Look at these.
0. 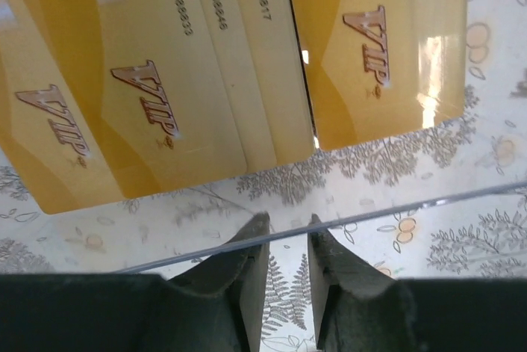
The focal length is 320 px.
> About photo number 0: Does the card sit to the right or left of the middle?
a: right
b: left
b
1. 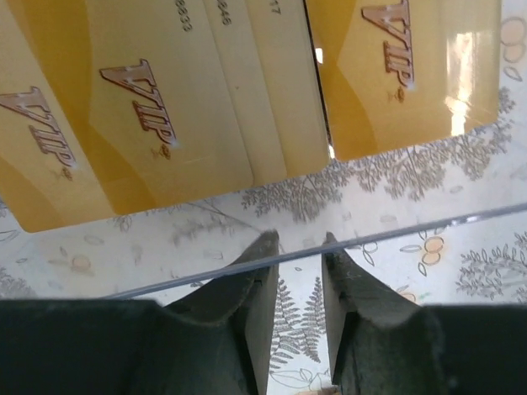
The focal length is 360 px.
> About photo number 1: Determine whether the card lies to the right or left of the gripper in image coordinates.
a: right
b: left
b
